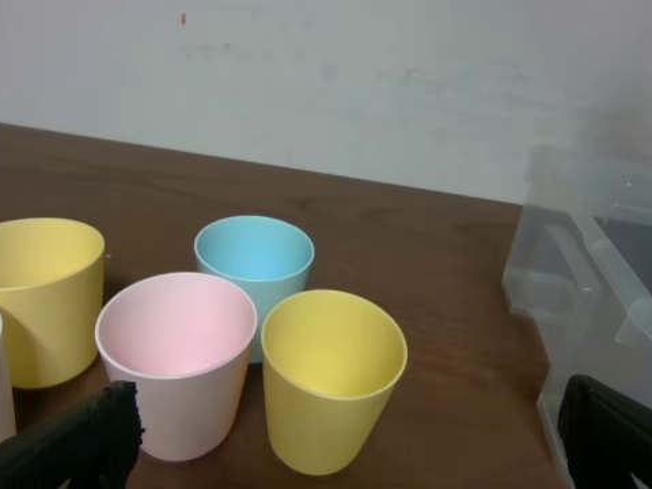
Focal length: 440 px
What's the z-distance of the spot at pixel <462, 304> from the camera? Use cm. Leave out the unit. 40.6
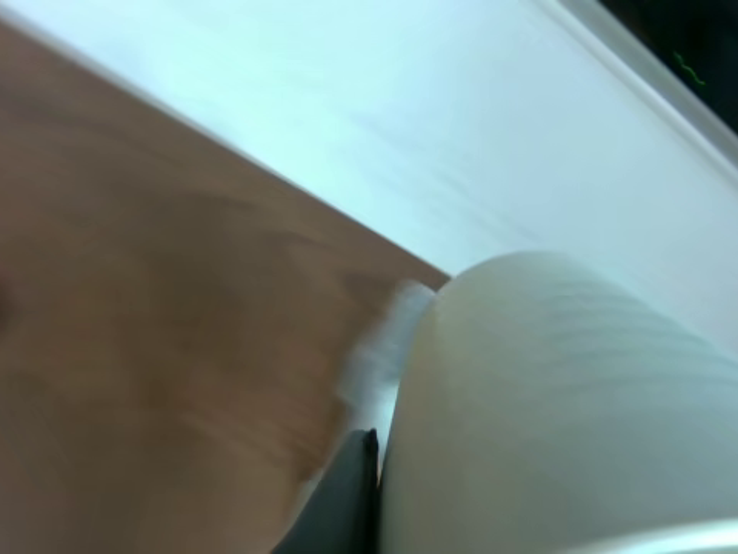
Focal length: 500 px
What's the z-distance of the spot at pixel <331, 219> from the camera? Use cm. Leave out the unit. 68.8
